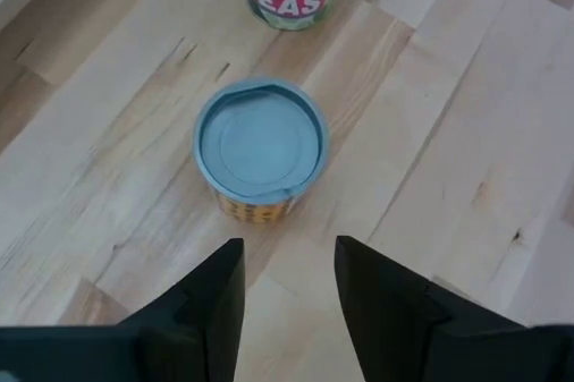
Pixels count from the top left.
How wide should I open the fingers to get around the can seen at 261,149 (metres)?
0.064 m
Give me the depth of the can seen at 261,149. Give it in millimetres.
182 mm
